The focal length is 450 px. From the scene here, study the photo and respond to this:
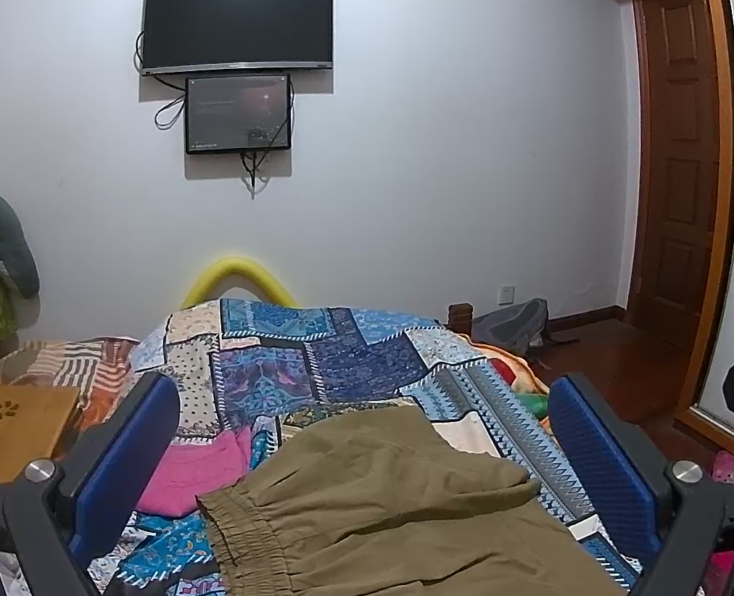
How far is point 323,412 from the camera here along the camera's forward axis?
66.0 centimetres

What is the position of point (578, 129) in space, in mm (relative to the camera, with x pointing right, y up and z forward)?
(1087, 834, 1975)

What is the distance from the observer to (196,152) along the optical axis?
57.74 inches

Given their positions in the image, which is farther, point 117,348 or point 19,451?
point 117,348

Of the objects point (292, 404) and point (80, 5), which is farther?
point (80, 5)

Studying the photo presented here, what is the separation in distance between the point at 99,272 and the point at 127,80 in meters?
0.76

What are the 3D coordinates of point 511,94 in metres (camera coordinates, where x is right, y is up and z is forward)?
(0.671, 0.917, 1.815)

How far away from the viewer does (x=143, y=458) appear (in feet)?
0.30

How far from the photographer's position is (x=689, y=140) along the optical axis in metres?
1.68

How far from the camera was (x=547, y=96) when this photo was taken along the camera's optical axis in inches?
73.72

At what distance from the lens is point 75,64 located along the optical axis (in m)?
1.27

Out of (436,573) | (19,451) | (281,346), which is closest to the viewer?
(436,573)

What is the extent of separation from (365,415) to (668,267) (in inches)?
82.04

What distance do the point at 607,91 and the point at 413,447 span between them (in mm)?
2250

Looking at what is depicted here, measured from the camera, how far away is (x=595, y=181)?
2.10 meters

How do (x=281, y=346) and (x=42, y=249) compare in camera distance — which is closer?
(x=281, y=346)

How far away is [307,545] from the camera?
0.39 m

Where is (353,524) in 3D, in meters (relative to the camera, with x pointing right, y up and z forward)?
(-0.013, -0.233, 0.415)

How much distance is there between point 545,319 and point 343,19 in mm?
1555

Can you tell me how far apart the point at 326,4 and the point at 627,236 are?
6.617ft

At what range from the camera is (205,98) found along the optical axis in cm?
140.9

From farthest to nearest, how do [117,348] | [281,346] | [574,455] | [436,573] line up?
1. [117,348]
2. [281,346]
3. [436,573]
4. [574,455]

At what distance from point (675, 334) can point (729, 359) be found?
91.7 centimetres
